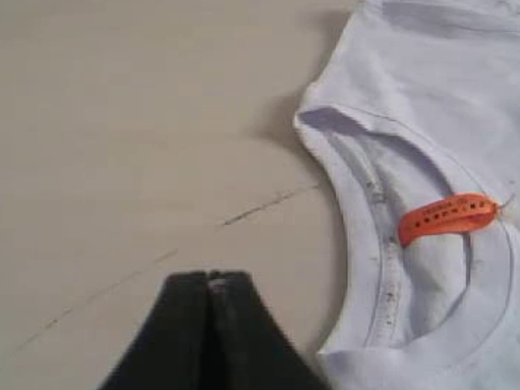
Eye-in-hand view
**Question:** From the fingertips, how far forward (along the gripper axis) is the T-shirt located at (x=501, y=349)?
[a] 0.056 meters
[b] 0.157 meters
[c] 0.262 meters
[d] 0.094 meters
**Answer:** b

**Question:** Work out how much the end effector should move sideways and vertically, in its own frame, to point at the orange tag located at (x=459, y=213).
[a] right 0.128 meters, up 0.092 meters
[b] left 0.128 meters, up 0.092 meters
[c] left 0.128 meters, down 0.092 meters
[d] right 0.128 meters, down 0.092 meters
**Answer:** d

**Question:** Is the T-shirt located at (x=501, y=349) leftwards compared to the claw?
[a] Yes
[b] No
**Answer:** b

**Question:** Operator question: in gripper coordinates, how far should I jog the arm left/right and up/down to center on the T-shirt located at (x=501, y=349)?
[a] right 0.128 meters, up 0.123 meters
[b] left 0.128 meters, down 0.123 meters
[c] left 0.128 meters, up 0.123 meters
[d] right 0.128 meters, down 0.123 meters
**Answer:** d

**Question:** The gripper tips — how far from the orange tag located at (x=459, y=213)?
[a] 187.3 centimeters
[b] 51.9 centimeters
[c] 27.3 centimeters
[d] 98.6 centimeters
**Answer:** c

